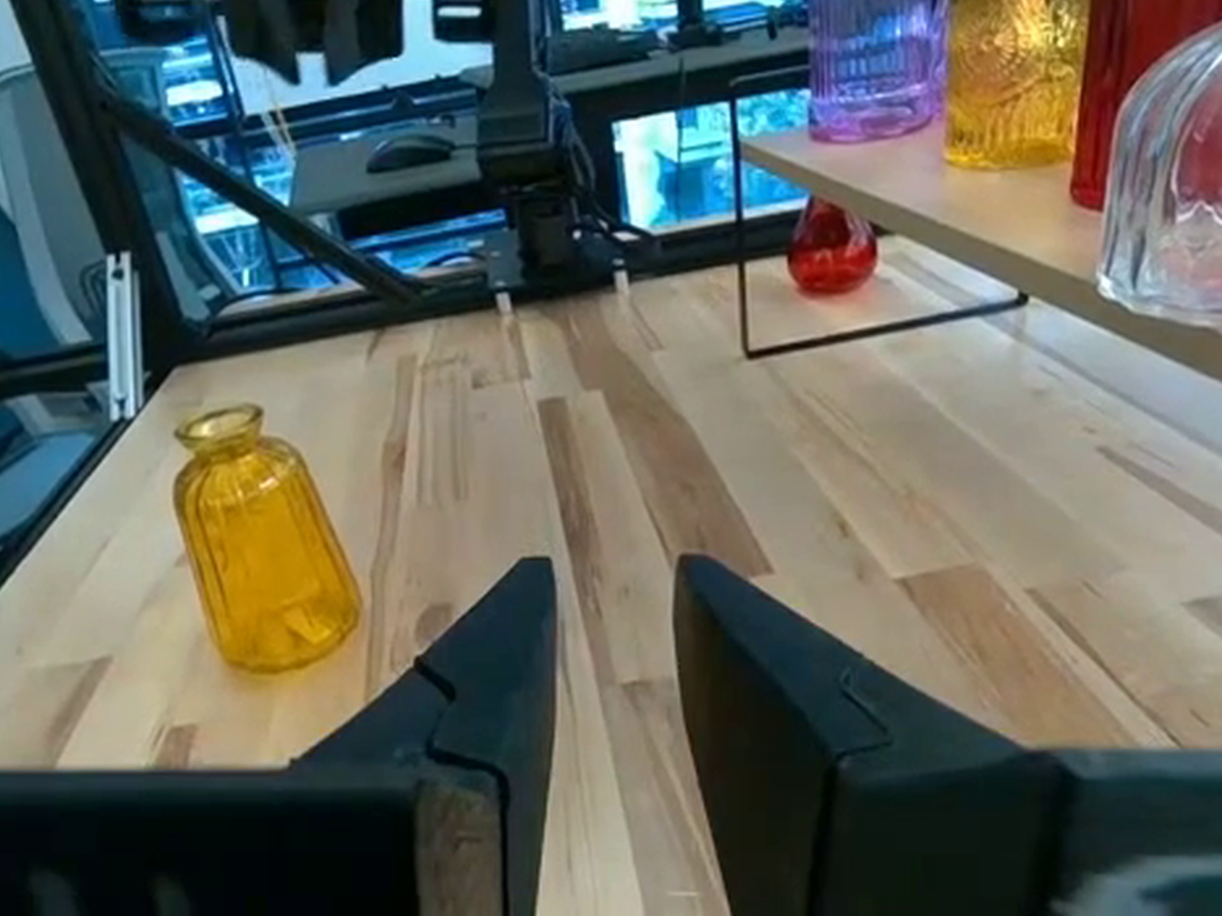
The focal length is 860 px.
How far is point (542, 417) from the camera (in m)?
0.562
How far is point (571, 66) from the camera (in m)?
1.175
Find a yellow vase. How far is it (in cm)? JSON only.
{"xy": [1037, 53], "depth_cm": 33.4}
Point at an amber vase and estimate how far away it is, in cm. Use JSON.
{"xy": [270, 566], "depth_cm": 35.3}
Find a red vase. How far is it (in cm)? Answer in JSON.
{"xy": [828, 257], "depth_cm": 66.3}
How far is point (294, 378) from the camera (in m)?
0.700
